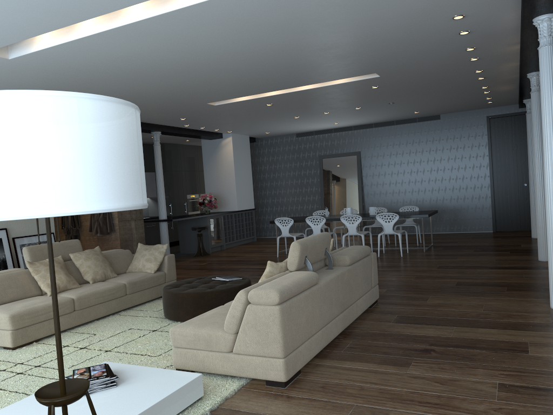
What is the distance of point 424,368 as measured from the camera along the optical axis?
353 centimetres

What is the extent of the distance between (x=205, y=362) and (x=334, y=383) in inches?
38.5

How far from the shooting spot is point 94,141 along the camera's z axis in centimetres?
148

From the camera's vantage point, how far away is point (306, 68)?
644cm

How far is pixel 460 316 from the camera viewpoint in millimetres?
4785

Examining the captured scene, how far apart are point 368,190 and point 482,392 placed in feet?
33.2

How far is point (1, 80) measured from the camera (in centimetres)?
594

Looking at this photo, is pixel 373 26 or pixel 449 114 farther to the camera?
pixel 449 114

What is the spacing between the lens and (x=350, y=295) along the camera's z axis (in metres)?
4.66

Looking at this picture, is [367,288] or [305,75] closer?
[367,288]

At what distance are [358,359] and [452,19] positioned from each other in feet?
11.5

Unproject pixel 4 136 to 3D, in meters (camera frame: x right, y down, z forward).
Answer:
(-0.77, -0.20, 1.36)

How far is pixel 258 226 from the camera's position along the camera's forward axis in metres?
14.6

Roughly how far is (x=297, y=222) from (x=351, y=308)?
5.76 m

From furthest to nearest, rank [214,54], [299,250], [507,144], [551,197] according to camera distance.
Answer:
[507,144], [214,54], [551,197], [299,250]

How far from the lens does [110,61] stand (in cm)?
548

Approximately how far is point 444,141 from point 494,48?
6.09 metres

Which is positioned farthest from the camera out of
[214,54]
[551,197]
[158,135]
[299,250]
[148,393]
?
[158,135]

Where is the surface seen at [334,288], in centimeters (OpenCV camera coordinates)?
(51, 72, 427)

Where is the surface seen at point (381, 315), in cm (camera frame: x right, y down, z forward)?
(110, 113, 502)

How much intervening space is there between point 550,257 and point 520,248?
4.34m

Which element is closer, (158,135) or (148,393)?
(148,393)

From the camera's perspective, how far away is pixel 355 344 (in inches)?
164
